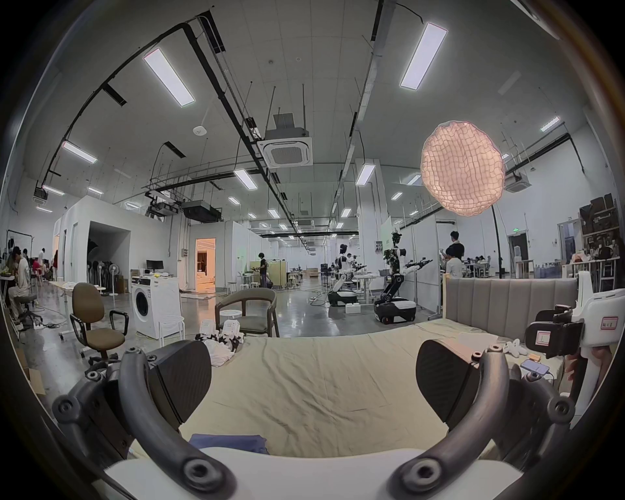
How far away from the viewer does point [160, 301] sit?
~1.90m
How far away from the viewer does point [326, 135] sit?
~5.28m
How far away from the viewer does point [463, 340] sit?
~0.67m
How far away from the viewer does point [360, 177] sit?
~4.82m
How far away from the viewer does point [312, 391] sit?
~0.60m
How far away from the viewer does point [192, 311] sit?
~3.87m
